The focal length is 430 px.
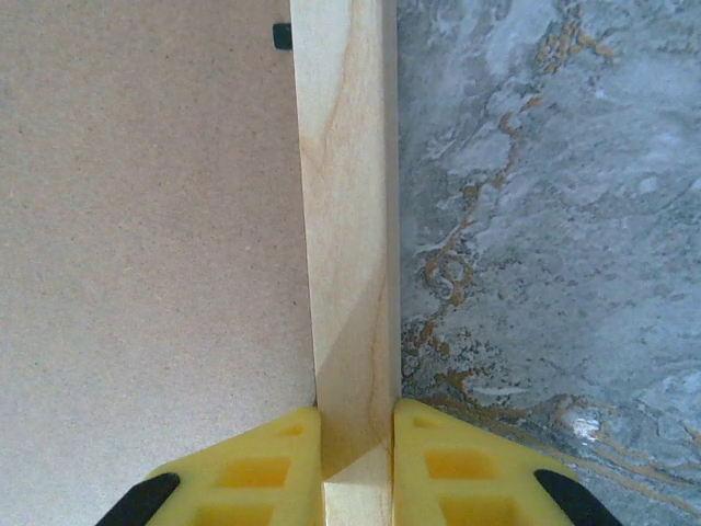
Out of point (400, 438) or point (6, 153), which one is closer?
point (400, 438)

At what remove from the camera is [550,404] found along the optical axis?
9.0 cm

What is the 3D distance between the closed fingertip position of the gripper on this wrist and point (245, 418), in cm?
3.3

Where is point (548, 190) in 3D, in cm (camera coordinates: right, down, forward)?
(3.7, -1.4, 7.9)

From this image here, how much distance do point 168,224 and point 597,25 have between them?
3.72 inches

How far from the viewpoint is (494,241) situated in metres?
0.084

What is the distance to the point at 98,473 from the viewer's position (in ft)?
0.426

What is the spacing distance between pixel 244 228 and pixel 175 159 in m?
0.022

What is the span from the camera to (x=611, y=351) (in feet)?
0.274

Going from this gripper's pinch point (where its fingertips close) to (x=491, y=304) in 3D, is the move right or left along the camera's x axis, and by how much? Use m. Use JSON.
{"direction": "right", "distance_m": 0.027}

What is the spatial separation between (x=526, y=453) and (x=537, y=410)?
0.026 meters

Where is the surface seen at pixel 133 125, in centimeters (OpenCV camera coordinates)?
(-5.0, -3.2, 9.7)

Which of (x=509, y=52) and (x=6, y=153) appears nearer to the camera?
(x=509, y=52)

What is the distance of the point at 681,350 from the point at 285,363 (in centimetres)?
8.2

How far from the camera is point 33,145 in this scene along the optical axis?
10.4cm

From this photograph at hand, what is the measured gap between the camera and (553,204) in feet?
0.261

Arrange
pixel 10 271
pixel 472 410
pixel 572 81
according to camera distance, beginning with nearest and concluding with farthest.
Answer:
pixel 572 81
pixel 472 410
pixel 10 271

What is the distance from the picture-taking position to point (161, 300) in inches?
4.18

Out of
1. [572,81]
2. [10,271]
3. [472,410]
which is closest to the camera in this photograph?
[572,81]

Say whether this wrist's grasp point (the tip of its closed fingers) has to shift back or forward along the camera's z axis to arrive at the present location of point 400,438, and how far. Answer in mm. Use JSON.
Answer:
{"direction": "back", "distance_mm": 19}

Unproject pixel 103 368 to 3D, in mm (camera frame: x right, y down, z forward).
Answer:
(-68, 29, 117)

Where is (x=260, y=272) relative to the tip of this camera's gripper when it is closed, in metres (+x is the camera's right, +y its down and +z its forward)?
(-0.022, -0.033, 0.004)

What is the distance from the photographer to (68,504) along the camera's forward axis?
0.137 meters

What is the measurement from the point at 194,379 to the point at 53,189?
0.059m

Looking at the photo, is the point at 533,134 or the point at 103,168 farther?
the point at 103,168

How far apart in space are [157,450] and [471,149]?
115 mm

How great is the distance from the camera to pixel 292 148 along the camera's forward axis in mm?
90
